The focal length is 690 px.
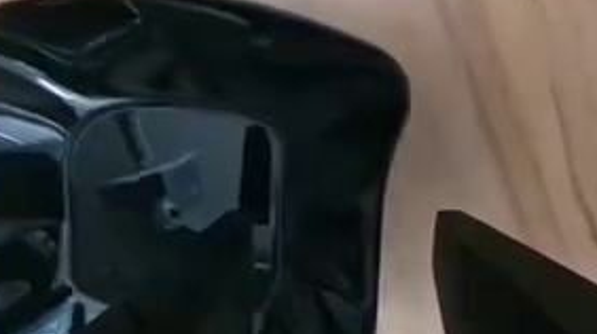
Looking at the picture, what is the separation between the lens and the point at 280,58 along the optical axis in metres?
0.09

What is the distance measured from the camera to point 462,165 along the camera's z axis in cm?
11.5

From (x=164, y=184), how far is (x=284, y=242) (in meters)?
0.02

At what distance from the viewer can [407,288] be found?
0.12 metres

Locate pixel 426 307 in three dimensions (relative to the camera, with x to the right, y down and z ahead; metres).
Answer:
(0.022, 0.025, 0.123)

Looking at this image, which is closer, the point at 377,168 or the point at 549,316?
the point at 549,316

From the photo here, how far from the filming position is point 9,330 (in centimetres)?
11.3

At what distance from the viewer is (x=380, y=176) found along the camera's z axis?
10.0cm

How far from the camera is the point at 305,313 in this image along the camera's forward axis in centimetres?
10.4

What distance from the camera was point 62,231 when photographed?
4.17 inches

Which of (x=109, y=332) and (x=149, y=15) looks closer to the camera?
(x=109, y=332)

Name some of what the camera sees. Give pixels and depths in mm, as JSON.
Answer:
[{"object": "glossy plate", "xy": [136, 235], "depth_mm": 103}]

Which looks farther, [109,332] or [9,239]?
[9,239]

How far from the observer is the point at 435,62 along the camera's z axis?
112 mm

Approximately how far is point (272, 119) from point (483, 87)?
0.123 feet

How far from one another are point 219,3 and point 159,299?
0.04m

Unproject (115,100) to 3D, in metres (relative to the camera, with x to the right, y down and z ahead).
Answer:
(-0.026, -0.010, 0.097)

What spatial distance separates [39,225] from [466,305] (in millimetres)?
65
